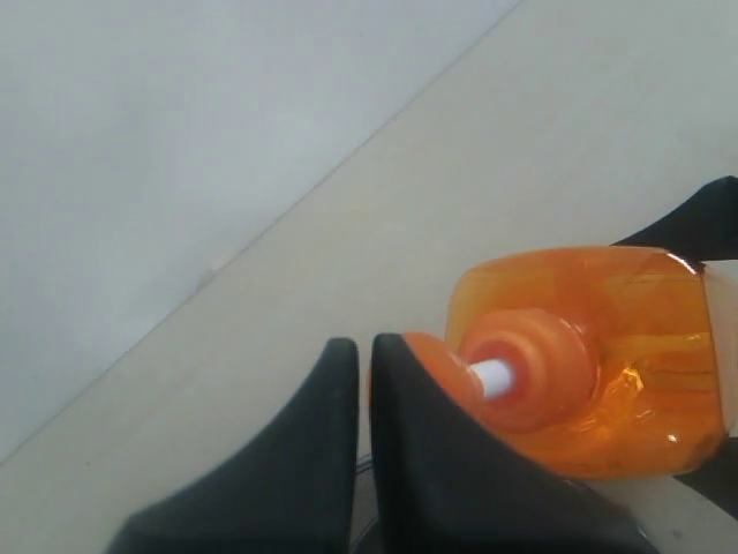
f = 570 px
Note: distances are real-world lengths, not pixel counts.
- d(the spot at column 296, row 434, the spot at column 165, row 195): 33.9 cm
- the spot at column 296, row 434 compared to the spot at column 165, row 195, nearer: the spot at column 296, row 434
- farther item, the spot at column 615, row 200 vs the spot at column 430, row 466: the spot at column 615, row 200
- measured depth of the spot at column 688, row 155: 41.2 cm
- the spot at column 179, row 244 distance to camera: 42.4 cm
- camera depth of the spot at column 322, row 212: 45.4 cm
